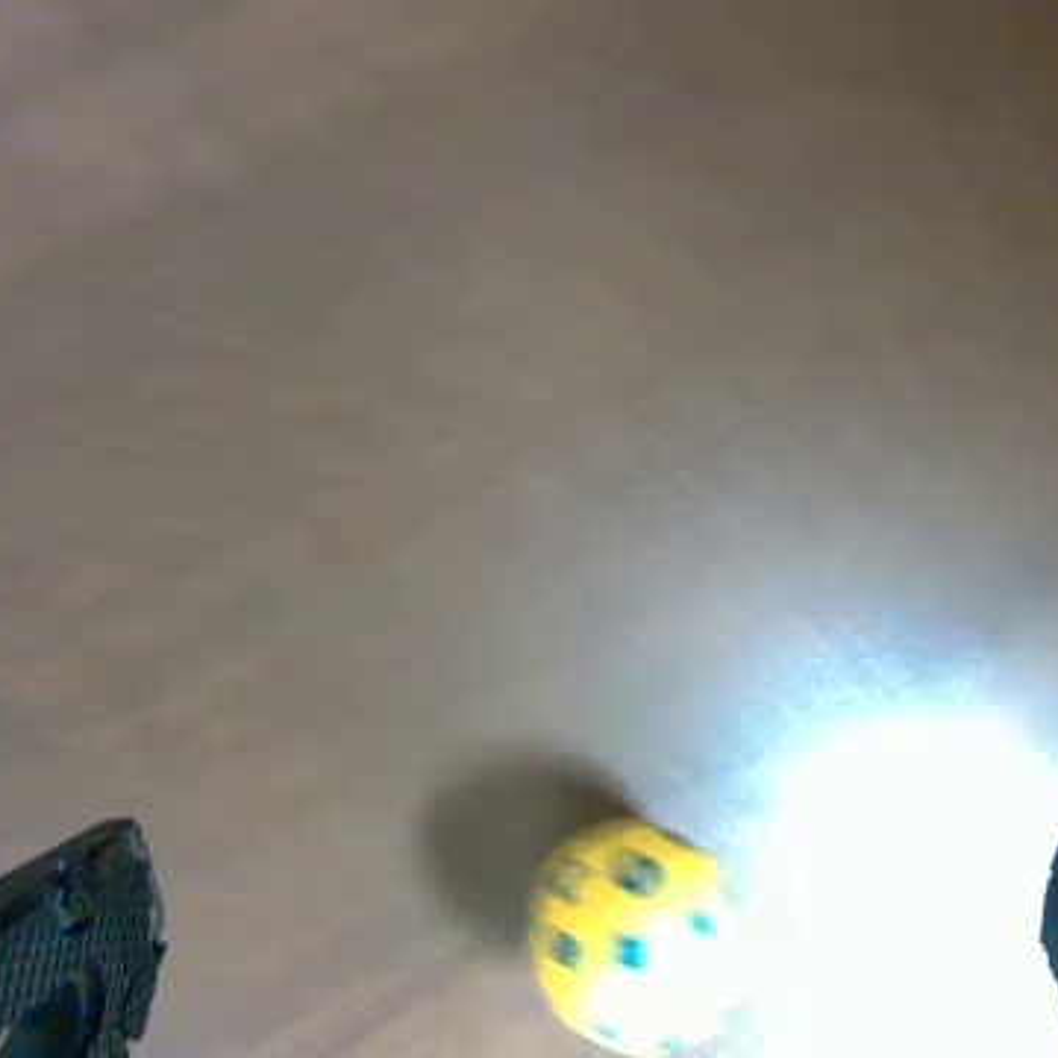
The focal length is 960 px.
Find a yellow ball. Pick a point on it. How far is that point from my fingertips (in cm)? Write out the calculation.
Where the fingertips would meet: at (612, 875), depth: about 9.5 cm
Yellow ball: at (627, 894), depth: about 27.3 cm
Ahead = object depth - fingertip depth = 27.3 - 9.5 = 17.8 cm
Right of the fingertips: about 0.4 cm
Down from the fingertips: about 7.1 cm
Distance = sqrt(ahead^2 + right^2 + down^2) = sqrt(17.8^2 + 0.4^2 + 7.1^2) = 19.2 cm
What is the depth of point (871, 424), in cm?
35.0
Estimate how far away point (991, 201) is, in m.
0.359
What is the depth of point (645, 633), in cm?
33.1
